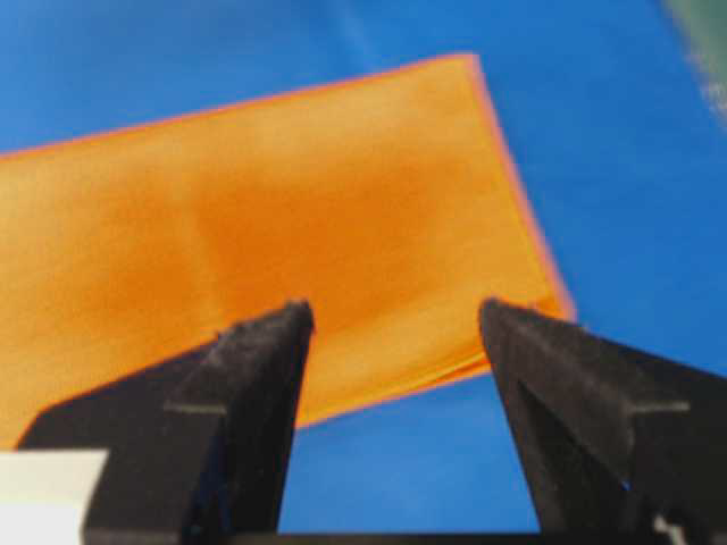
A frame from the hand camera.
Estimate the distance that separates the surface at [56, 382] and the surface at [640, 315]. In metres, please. 0.251 metres
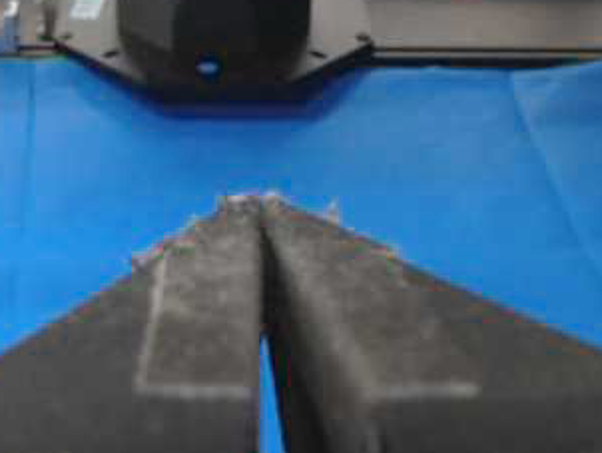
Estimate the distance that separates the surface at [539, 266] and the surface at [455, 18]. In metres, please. 0.227 metres
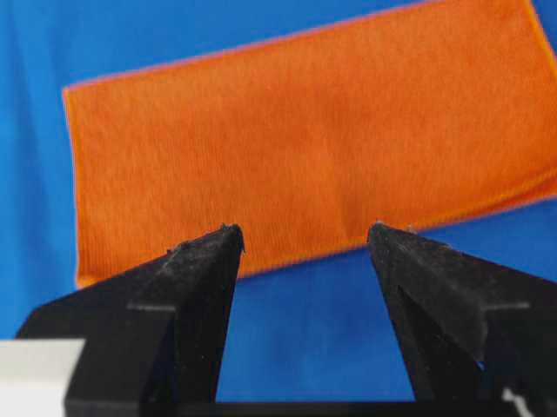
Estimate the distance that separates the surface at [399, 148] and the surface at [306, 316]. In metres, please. 0.106 metres
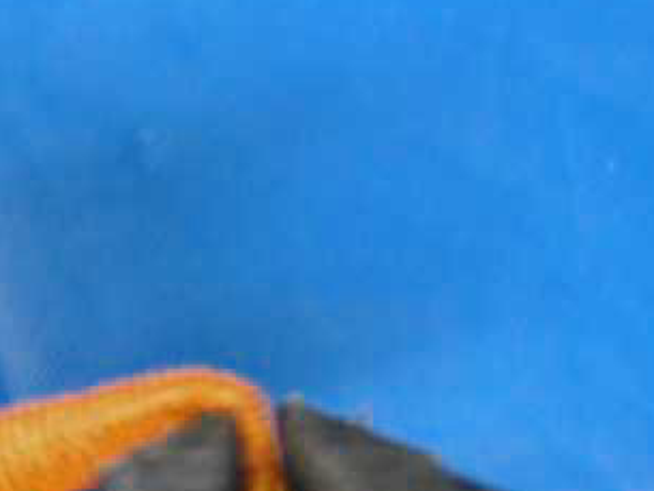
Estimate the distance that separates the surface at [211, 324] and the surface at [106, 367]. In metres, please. 0.021 metres
